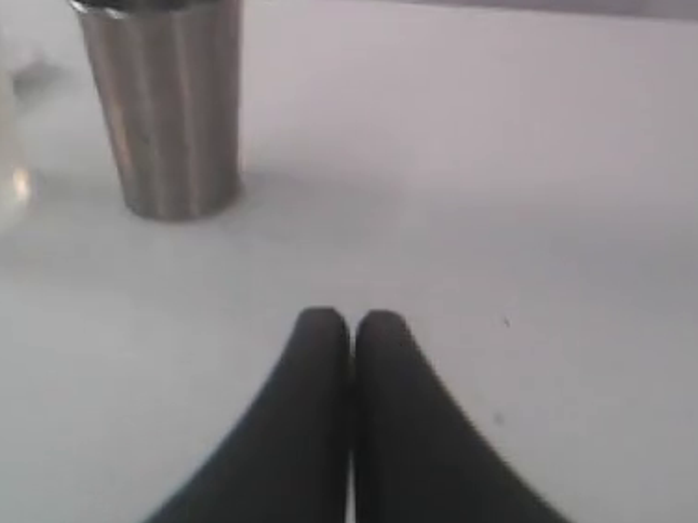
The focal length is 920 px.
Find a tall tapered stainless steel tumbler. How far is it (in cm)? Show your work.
Position in the image: (181, 12)
Edges: (97, 87), (239, 87)
Apparent size = 239 - 97 = 142 px
Actual size ≈ 6.6 cm
Depth = focal length * actual size / apparent size = 920 * 6.6 / 142 = 42.8 cm
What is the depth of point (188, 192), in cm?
46.1
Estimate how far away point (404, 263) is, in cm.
43.9
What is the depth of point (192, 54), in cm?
40.9
